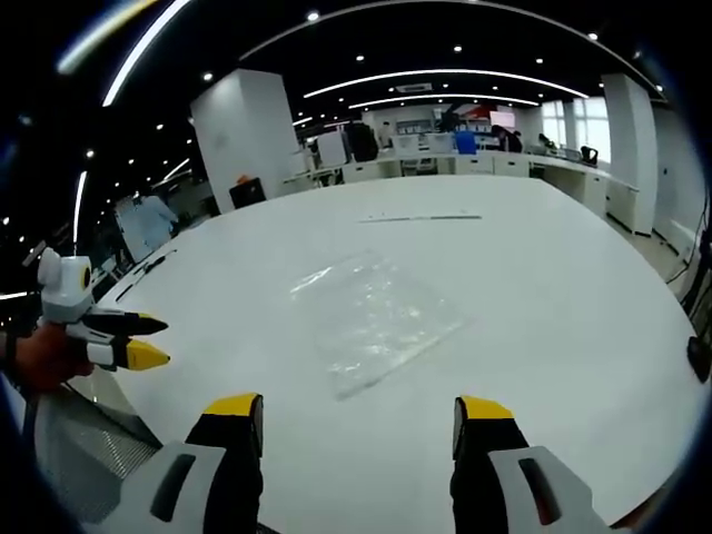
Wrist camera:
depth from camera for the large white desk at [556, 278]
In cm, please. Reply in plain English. That's 21.8 centimeters.
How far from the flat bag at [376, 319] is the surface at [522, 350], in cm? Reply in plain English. It's about 15.8 centimeters.
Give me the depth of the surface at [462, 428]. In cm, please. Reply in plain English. I'd say 7.3 centimeters.
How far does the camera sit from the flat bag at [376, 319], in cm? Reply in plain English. The camera is 25.3 centimeters from the flat bag at [376, 319].
